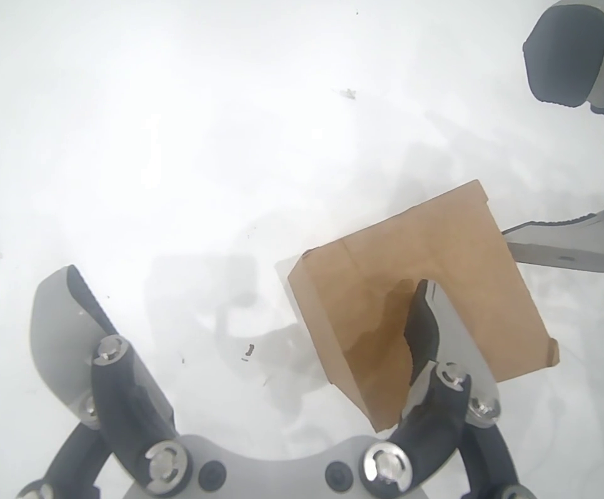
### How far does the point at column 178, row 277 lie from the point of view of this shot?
I'd say 19.3 cm.

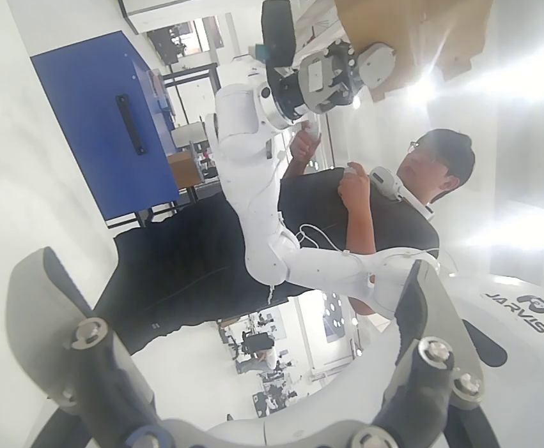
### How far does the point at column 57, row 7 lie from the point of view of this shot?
I'd say 262.7 cm.

